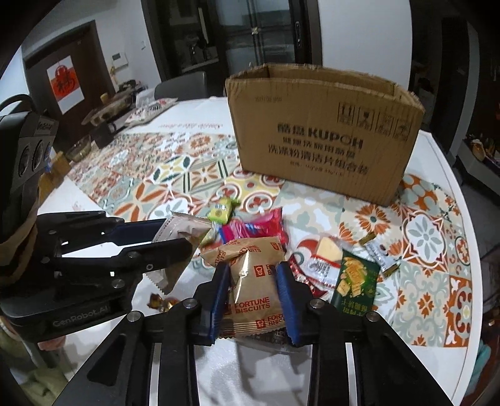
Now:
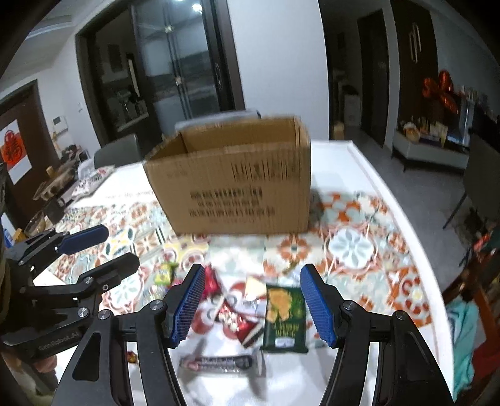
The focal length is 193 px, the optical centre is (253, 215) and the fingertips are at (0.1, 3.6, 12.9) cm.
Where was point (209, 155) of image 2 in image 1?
[316, 84]
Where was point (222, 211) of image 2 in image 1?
[309, 154]
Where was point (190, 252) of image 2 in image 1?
[257, 193]
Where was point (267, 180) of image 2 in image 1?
[373, 132]
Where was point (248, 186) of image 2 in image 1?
[350, 133]
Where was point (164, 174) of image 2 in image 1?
[251, 96]
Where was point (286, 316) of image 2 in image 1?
[358, 292]
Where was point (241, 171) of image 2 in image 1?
[348, 114]
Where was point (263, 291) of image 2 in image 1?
[338, 257]
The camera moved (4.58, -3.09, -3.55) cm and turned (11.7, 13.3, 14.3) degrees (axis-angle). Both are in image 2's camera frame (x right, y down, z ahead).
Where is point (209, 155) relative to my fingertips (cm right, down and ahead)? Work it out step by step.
Match in image 1: (316, 84)
Lens distortion: too large to triangulate
Depth by eye: about 21.8 cm
Right of the camera: about -5.1 cm
Down from the camera: about -7.1 cm
From the fingertips = (right, down, depth) - fingertips = (-5.1, -7.1, 21.8) - (0.1, 3.6, 12.9) = (-5.2, -10.7, 8.9) cm
Between the fingers? no
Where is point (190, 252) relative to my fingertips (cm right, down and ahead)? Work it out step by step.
Match in image 1: (257, 193)
Lens distortion: too large to triangulate
Depth by eye: about 30.6 cm
Right of the camera: about -10.4 cm
Down from the camera: about 6.2 cm
From the fingertips = (right, down, depth) - fingertips = (-10.4, 6.2, 30.6) - (0.1, 3.6, 12.9) = (-10.5, 2.6, 17.7) cm
Between the fingers? no
